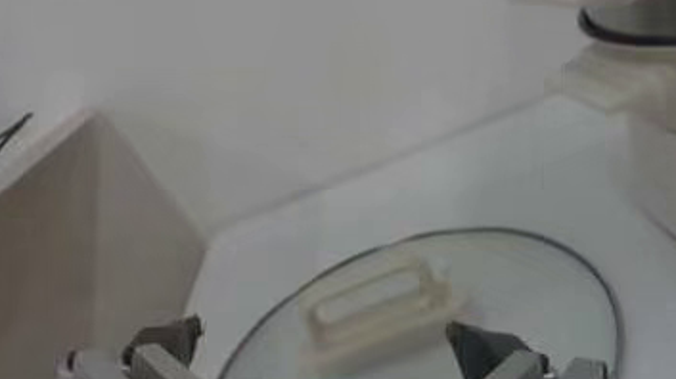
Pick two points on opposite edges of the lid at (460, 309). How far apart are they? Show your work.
Real size ≈ 27.2 cm
Endpoints: (250, 333), (611, 293)
Size in the image = √((611 − 250)² + (333 − 293)²) = 363 px
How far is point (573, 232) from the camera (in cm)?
45.9
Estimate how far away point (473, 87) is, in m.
0.696
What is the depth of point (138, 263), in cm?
80.9
